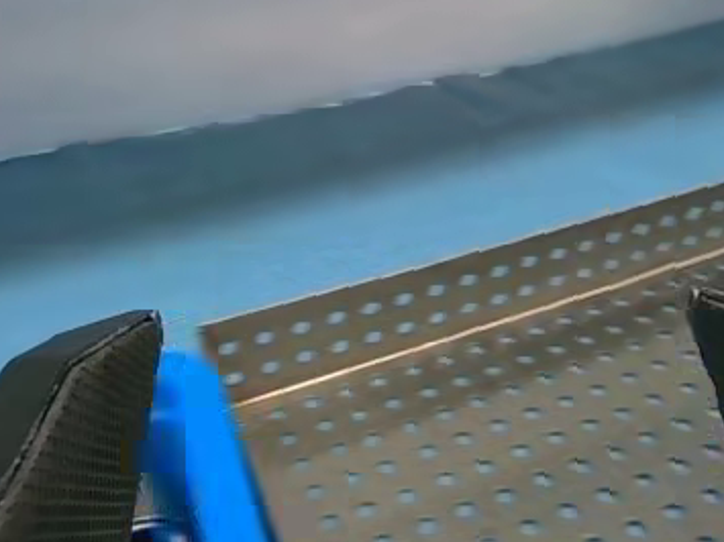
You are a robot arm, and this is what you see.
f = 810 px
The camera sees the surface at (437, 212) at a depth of 470 millimetres.
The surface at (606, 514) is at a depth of 281 millimetres.
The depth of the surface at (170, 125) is 605 millimetres.
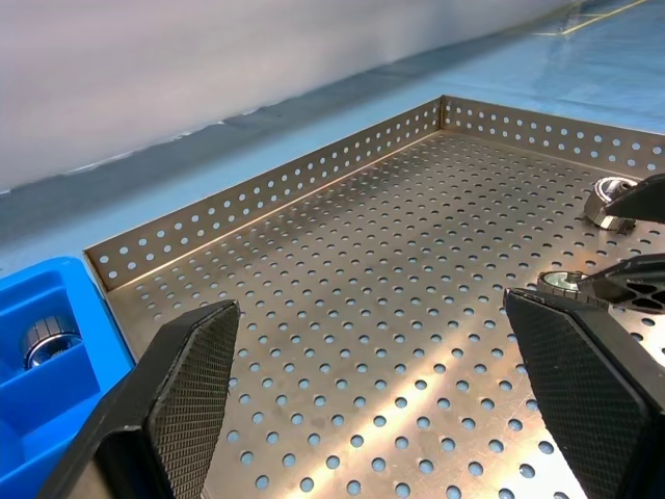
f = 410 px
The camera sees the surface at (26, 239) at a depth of 423 millimetres.
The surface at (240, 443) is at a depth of 211 millimetres.
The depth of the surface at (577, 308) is 80 millimetres.
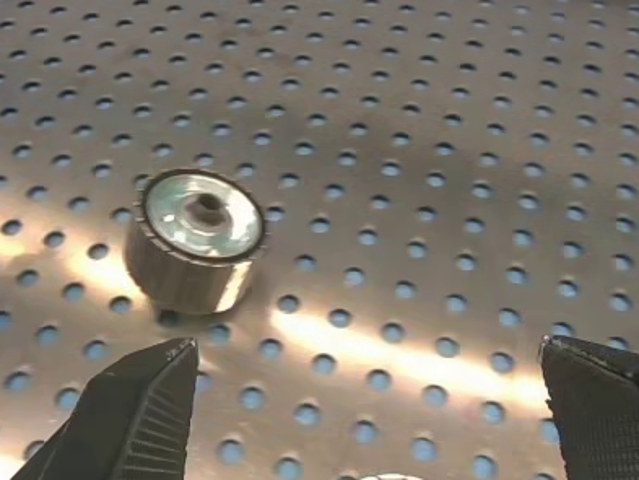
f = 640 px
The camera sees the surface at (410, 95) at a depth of 265 millimetres.
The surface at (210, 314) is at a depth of 196 millimetres.
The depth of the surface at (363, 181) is 235 millimetres.
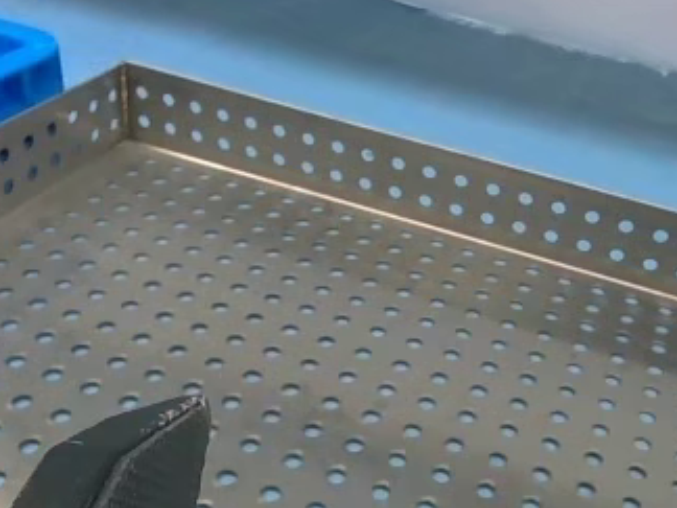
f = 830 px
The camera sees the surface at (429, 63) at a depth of 602 millimetres.
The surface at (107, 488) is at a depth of 76 millimetres.
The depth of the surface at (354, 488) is 266 millimetres.
